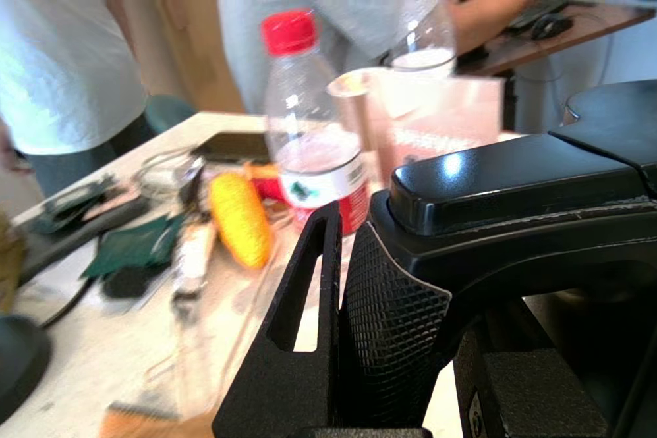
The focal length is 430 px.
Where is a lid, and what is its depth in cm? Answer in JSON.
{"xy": [288, 28], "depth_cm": 24.9}
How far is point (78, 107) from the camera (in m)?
0.81
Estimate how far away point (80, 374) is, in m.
0.34
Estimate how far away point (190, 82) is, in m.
2.26
